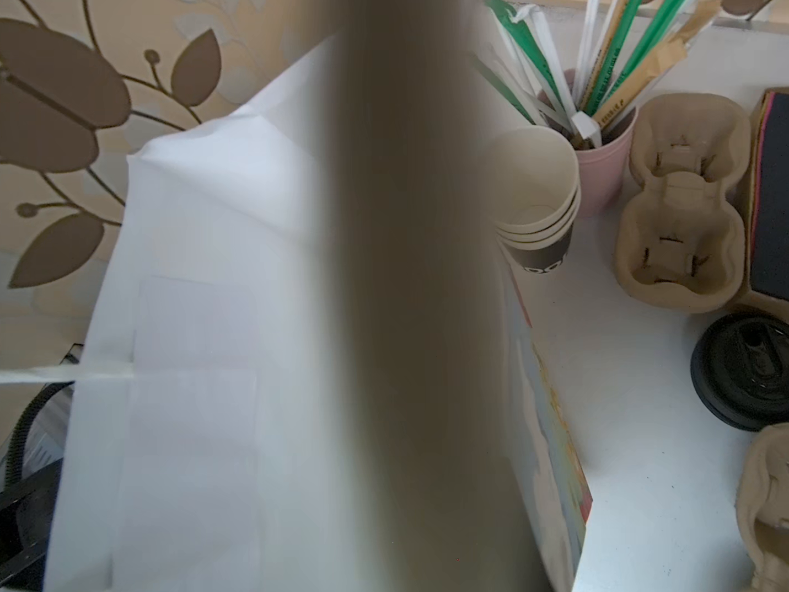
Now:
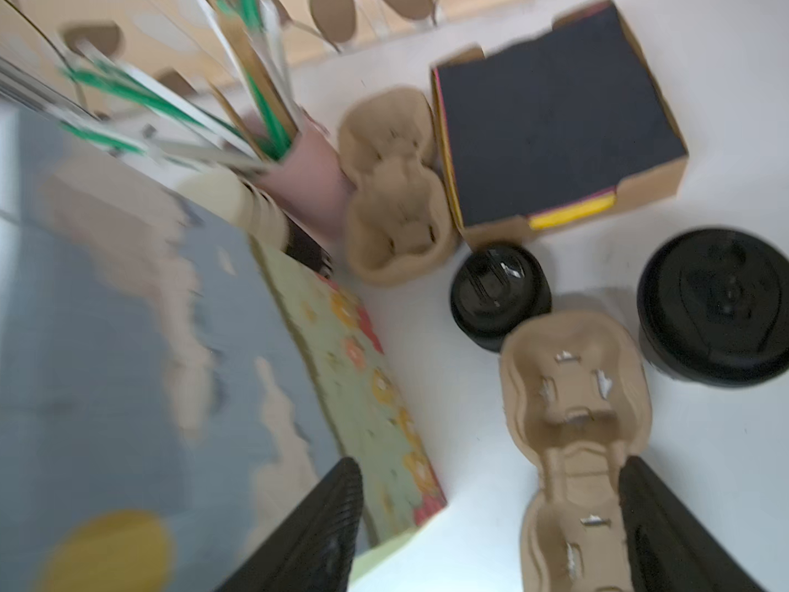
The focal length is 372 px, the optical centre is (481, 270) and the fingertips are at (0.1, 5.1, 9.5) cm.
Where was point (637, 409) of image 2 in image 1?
out of view
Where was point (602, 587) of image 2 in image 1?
out of view
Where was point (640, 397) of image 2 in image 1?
out of view
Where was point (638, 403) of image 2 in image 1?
out of view
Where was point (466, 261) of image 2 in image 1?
[731, 318]
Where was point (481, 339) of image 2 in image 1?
[722, 403]
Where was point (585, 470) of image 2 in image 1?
out of view
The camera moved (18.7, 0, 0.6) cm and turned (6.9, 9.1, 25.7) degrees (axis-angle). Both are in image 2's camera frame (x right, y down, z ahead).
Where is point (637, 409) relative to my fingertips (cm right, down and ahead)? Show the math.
Same point in image 1: out of view, so can't triangulate
Depth by eye ≈ 27.1 cm
Right of the camera ≈ 11.4 cm
Down from the camera ≈ 9.4 cm
From the fingertips = (right, down, depth) - fingertips = (11.4, 9.4, 27.1) - (0.1, 5.1, 9.5) = (11.3, 4.3, 17.6) cm
If I closed now, would that point be between the fingertips? no
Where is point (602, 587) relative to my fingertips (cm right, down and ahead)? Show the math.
Same point in image 1: out of view, so can't triangulate
Depth by eye ≈ 26.3 cm
Right of the camera ≈ 8.6 cm
Down from the camera ≈ 20.9 cm
From the fingertips = (right, down, depth) - fingertips = (8.6, 20.9, 26.3) - (0.1, 5.1, 9.5) = (8.5, 15.8, 16.8) cm
If I closed now, would that point be between the fingertips? no
